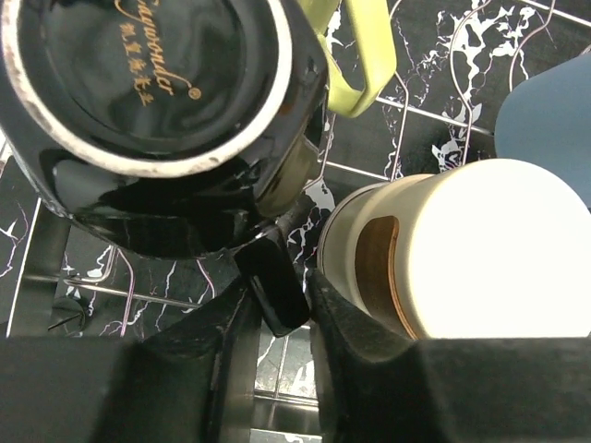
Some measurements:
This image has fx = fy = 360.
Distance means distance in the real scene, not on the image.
Judging from the image, how far is the spot at pixel (569, 307) from the spot at pixel (438, 389)? Roughly is fine. approx. 10 centimeters
distance from camera to the spot at pixel (374, 163)? Roughly is fine. approx. 24 centimeters
By what amount is the spot at pixel (473, 329) deeper than the spot at pixel (237, 353)? Roughly is fine. approx. 3 centimeters
How far off is the spot at pixel (232, 93) from whoever took this picture? Roughly is fine. approx. 7 centimeters
Can you tell how far the spot at pixel (462, 174) is from the camera? Roughly is fine. approx. 10 centimeters
